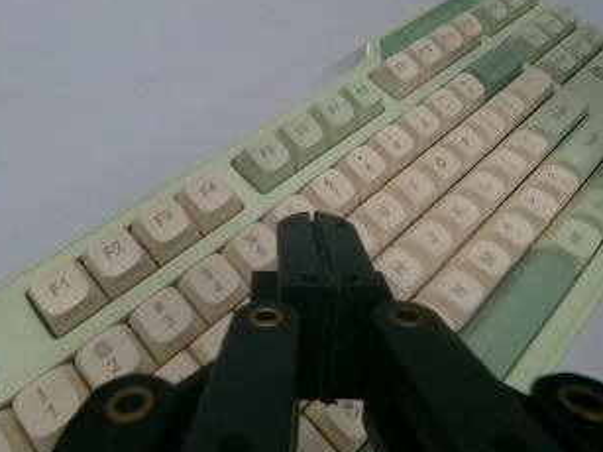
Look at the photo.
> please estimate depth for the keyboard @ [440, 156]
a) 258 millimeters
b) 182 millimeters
b
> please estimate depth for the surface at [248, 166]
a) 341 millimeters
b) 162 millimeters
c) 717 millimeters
b
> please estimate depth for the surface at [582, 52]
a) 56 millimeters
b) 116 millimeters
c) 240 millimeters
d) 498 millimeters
c
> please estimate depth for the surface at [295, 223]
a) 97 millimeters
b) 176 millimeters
a
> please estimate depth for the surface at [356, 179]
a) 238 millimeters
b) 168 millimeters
b
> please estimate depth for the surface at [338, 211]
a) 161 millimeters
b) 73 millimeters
a
